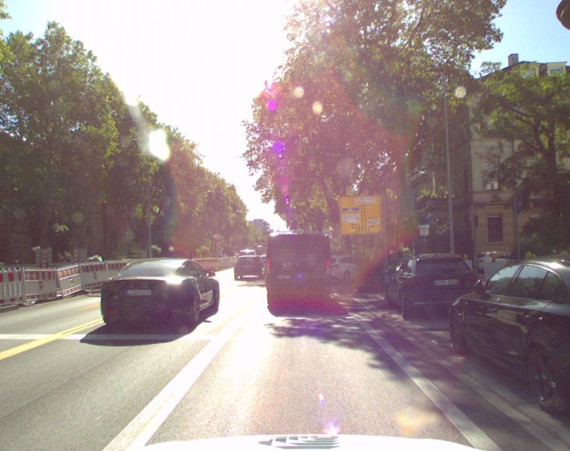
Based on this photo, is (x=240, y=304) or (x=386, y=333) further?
(x=240, y=304)

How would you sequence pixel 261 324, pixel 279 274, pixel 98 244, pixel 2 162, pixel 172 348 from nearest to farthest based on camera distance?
pixel 172 348, pixel 261 324, pixel 279 274, pixel 2 162, pixel 98 244

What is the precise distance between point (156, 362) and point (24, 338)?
3510 mm

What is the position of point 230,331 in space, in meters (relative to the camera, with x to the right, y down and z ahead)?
(-1.07, 2.07, 9.59)

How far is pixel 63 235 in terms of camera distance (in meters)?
60.4

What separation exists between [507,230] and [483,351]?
3324 cm

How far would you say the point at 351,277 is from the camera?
24992 mm

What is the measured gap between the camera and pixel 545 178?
20.2 meters

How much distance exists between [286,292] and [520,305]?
10.2 m

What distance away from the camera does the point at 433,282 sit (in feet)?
33.3

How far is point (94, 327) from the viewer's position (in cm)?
1020

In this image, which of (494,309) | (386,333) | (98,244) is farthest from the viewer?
(98,244)

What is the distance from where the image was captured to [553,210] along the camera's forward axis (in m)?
21.1

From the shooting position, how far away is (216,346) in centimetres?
803

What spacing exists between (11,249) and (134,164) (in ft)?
62.2

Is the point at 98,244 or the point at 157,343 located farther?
the point at 98,244

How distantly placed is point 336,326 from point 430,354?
3.30 m

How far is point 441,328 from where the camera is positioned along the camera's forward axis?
9.23m

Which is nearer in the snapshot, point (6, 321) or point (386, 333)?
point (386, 333)

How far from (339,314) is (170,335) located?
4.61 meters

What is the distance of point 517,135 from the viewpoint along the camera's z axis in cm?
2141

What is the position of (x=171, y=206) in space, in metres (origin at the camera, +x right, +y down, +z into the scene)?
(-15.96, -2.50, 69.74)

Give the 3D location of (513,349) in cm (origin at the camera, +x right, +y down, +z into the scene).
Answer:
(238, 127, 500)
